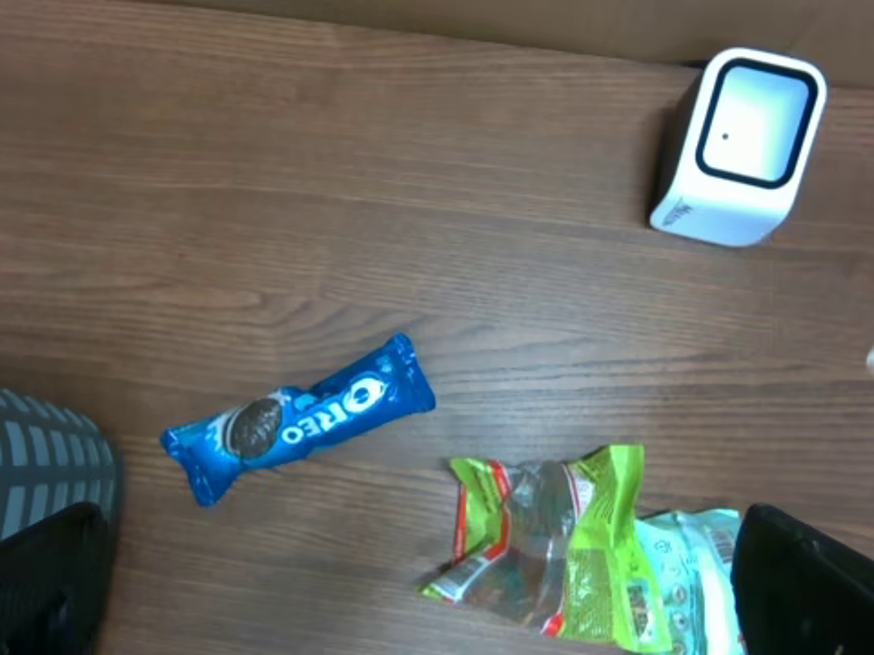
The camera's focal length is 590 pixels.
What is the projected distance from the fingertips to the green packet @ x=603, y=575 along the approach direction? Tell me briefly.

Around 22.0 cm to go.

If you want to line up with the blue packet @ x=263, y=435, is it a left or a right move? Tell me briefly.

Left, I think.

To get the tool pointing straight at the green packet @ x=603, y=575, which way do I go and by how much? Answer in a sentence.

It needs 13.2 cm right and 26.0 cm down.

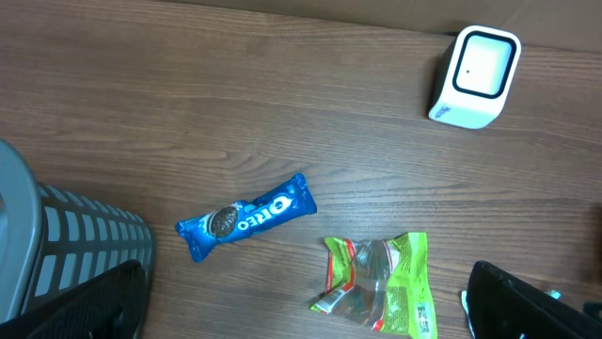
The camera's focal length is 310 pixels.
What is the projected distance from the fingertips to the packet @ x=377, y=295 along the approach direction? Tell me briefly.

Around 20.7 cm to go.

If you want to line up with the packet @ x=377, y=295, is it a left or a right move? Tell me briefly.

Right, I think.

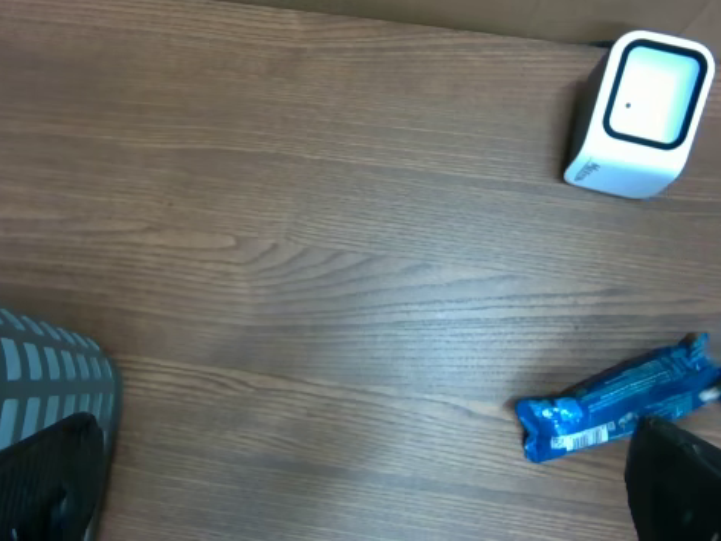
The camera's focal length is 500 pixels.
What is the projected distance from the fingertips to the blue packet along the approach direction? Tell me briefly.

Around 26.1 cm to go.

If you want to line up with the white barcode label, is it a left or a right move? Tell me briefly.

Right, I think.

